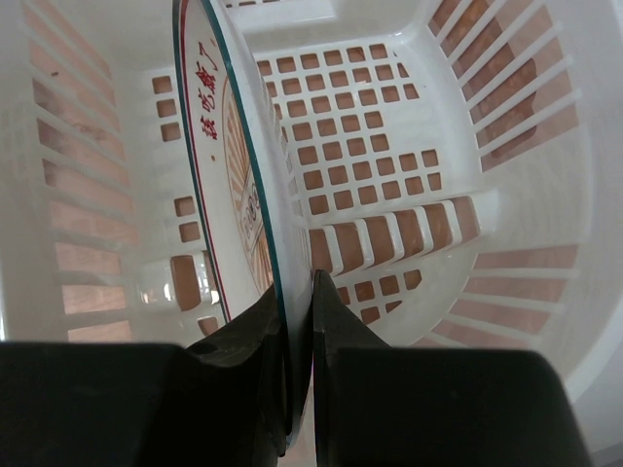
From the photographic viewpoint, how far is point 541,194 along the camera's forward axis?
0.255 meters

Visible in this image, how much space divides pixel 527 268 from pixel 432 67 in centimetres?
20.0

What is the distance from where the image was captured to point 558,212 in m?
0.237

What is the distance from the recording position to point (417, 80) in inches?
13.88

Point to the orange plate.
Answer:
[219,146]

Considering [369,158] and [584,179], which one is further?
[369,158]

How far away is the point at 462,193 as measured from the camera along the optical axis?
316mm

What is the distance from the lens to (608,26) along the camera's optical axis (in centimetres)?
20.5

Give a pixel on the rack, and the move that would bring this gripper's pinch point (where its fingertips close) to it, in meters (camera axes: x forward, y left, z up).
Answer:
(506, 117), offset (0.138, -0.147, 0.105)

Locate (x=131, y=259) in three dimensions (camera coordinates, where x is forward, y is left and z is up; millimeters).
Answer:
(269, 133, -20)

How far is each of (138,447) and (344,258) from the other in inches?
9.95

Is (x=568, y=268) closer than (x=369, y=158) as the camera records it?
Yes

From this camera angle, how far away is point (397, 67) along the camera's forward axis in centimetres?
35.3

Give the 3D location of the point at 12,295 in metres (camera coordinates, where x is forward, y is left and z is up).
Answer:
(0.154, 0.126, -0.026)

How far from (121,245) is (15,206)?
9.4 cm

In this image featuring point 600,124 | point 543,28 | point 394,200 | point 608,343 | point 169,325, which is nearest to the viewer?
point 608,343

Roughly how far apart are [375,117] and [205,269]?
0.197 metres

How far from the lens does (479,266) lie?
0.302m

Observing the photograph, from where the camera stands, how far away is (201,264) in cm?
27.2
